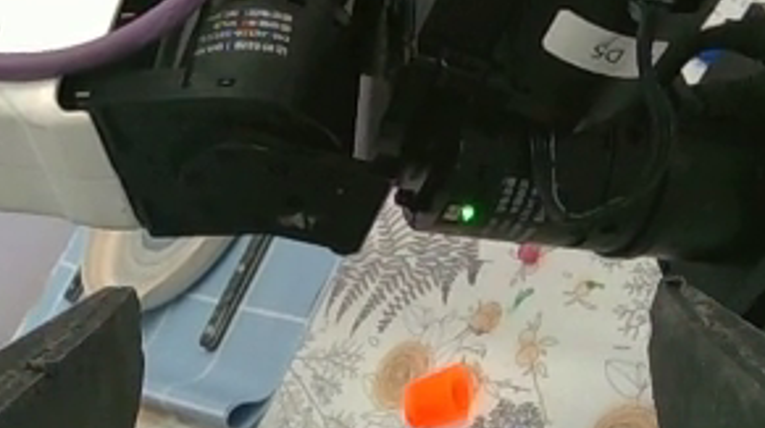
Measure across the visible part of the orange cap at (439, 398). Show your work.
Physical size ≈ 3.7 cm
Edge pixels: (404, 411), (474, 387)
Size in pixels = sqrt((474 - 404)^2 + (411 - 387)^2) = 74 px
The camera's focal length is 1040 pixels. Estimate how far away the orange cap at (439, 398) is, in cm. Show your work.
Distance from the camera = focal length * physical size / size in pixels = 1040 * 3.7 / 74 = 52.0 cm
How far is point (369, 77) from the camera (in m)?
0.292
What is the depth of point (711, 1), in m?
0.244
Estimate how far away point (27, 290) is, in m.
0.925
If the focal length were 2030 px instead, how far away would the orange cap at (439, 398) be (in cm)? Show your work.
Distance from the camera = focal length * physical size / size in pixels = 2030 * 3.7 / 74 = 101.5 cm
